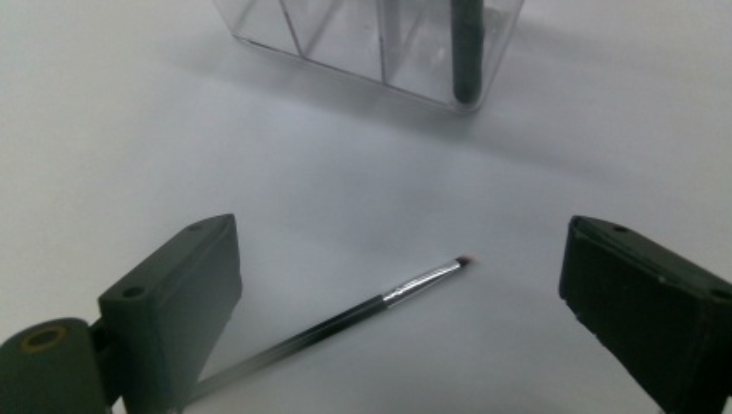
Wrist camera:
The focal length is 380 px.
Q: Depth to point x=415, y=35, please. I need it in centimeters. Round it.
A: I'd estimate 17cm.
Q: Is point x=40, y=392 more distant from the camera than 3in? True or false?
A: false
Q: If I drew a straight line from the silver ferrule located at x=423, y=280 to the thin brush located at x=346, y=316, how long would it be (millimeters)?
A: They're about 32mm apart.
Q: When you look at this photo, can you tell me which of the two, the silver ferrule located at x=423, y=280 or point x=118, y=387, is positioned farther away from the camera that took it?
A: The silver ferrule located at x=423, y=280 is the farther one.
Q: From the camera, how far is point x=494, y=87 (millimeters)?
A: 162mm or so.
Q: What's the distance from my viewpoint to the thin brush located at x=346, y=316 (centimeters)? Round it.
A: About 14cm.
